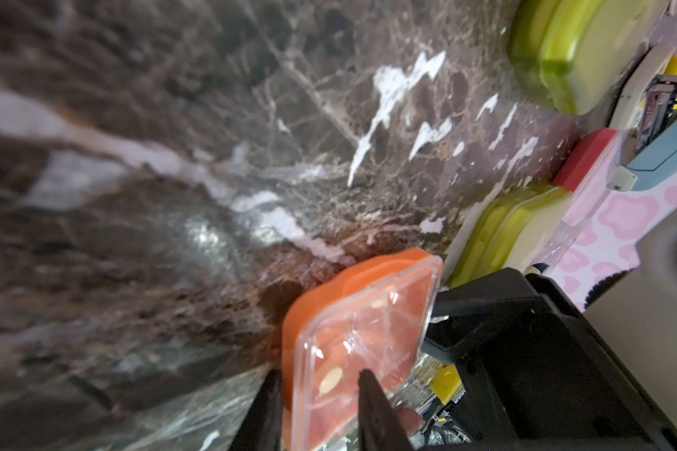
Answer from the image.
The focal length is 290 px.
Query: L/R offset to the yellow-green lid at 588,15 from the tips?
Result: Right 7.8cm
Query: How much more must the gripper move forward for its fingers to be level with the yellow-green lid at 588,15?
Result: 3.6cm
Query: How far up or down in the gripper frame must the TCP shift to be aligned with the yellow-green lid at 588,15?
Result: Up 10.1cm
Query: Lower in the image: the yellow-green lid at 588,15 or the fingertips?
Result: The fingertips
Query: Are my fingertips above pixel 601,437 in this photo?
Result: Yes
